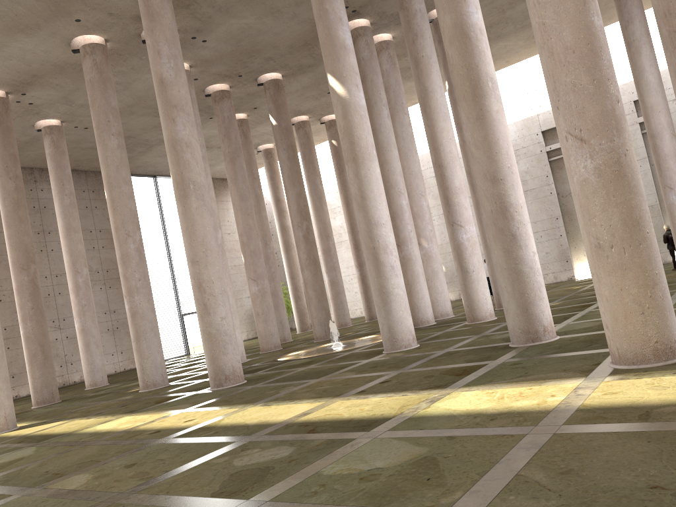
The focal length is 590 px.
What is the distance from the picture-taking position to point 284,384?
38.7ft

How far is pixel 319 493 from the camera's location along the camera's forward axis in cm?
470

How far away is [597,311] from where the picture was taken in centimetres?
1316

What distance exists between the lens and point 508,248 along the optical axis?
10.4m

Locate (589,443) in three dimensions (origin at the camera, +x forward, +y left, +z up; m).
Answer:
(4.57, -1.96, -1.48)

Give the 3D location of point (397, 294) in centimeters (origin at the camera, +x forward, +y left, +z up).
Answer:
(1359, -137, -96)

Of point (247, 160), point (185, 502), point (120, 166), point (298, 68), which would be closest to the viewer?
point (185, 502)

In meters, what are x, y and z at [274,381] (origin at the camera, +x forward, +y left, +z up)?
(12.59, 1.37, -2.76)

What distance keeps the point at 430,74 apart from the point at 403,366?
31.2 ft

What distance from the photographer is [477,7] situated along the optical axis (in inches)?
425

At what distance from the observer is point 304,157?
28619 mm

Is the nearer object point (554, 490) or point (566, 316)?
point (554, 490)

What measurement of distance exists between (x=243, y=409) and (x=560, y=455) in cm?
629

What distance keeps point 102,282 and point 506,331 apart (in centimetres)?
2282

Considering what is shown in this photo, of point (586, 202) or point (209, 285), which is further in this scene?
point (209, 285)

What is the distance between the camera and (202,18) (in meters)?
17.6

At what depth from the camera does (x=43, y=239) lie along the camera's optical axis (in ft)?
91.0

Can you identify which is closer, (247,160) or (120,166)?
(120,166)

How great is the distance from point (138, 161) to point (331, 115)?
34.0 ft

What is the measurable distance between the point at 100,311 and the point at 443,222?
18383 mm

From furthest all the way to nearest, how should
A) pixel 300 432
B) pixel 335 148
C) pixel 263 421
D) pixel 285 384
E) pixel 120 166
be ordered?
pixel 335 148 → pixel 120 166 → pixel 285 384 → pixel 263 421 → pixel 300 432

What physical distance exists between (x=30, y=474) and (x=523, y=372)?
6838mm

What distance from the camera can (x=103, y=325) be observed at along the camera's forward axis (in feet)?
96.0
